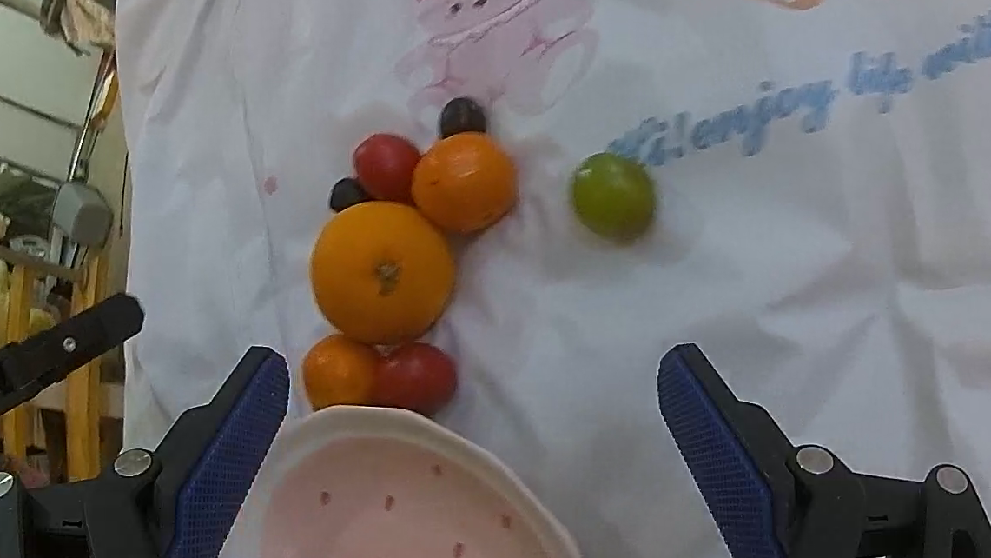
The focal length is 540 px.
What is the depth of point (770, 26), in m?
0.180
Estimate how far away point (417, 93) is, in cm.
27.6
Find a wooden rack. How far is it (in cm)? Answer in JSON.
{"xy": [18, 315], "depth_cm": 113.5}
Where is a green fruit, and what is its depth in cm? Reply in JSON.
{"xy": [615, 195], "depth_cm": 18.4}
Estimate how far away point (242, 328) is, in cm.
28.1
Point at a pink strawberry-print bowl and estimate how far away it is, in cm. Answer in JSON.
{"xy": [548, 542], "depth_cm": 16.2}
